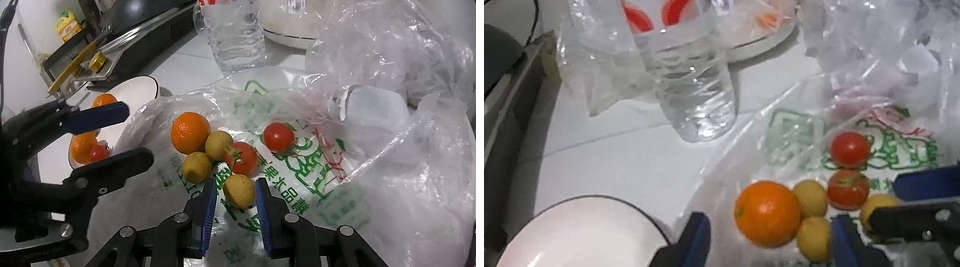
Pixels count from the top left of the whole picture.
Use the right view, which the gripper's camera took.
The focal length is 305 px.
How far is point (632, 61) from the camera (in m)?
0.288
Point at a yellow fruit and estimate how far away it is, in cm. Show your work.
Location: (813, 238)
Opposite edges: (813, 216), (813, 263)
Span in pixels = 263 − 216 = 47 px
Physical span ≈ 2.7 cm
Distance = focal length × physical span / span in pixels = 305 × 2.7 / 47 = 17.5 cm
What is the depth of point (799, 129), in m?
0.226
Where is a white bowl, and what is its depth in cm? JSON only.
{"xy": [581, 237], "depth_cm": 18.7}
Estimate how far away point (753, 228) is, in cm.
16.5
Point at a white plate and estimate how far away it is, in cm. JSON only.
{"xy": [765, 44], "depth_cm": 32.7}
